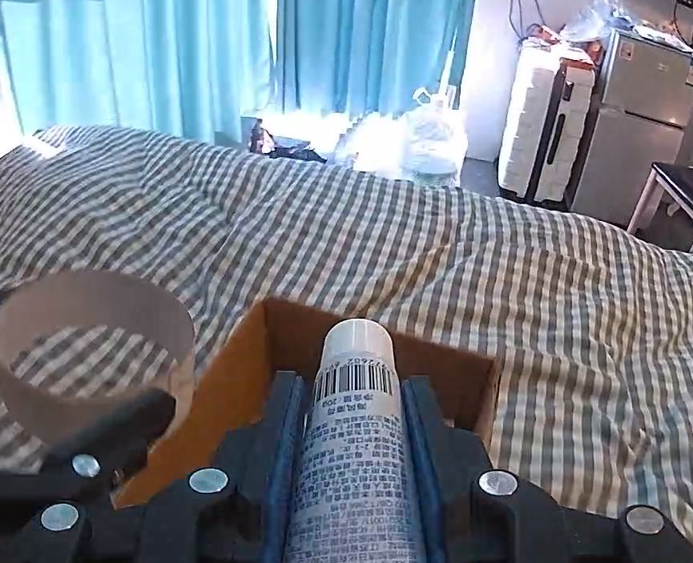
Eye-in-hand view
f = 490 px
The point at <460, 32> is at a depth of 1987 mm.
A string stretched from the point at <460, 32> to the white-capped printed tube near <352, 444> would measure 2274 mm.
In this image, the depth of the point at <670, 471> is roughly 336 mm.
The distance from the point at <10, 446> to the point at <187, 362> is 269 mm.
